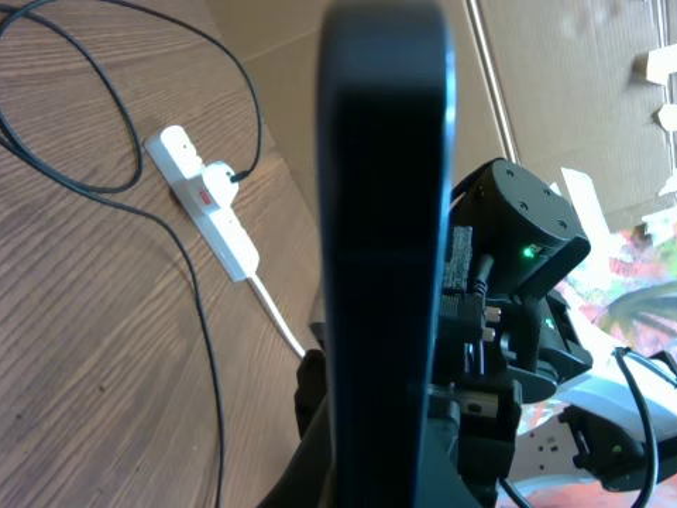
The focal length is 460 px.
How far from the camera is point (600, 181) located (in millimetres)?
904

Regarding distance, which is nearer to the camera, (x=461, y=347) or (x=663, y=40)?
(x=461, y=347)

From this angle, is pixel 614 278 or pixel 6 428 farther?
pixel 614 278

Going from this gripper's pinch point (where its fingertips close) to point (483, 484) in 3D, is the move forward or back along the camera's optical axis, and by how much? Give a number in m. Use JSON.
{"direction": "forward", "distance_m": 0.117}

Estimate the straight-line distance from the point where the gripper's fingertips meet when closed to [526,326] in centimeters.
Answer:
19.2

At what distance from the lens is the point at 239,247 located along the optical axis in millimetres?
613

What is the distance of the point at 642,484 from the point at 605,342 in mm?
181

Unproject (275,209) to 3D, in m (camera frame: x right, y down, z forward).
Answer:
(-0.109, -0.079, 0.833)

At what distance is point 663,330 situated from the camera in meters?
1.070

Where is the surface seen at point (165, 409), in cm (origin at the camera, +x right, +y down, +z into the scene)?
(-15.9, 14.5, 44.2)

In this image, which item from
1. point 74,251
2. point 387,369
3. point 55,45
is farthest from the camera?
point 55,45

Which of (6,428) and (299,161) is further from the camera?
(299,161)

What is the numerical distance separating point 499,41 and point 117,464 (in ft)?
2.750

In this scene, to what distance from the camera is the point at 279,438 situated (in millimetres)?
601

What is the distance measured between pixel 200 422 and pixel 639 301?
1.032 metres

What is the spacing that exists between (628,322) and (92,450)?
45.23 inches

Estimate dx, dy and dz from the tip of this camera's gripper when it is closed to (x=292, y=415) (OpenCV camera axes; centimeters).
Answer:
(-7.1, 19.2, 55.5)

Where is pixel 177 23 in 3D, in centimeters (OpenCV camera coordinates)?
(-24.0, -34.6, 71.0)

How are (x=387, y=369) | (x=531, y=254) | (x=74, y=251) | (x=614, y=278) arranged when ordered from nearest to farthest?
(x=387, y=369), (x=531, y=254), (x=74, y=251), (x=614, y=278)

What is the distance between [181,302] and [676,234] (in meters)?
1.018

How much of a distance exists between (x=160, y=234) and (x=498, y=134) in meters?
0.663

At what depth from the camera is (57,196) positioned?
40.9cm

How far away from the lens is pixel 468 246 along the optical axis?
227 mm

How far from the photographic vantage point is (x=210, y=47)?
0.796 metres

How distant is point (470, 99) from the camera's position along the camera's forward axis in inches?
33.76

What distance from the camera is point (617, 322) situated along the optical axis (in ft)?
3.518

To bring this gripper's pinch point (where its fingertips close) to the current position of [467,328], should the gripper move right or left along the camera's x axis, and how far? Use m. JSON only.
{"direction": "right", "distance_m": 0.058}
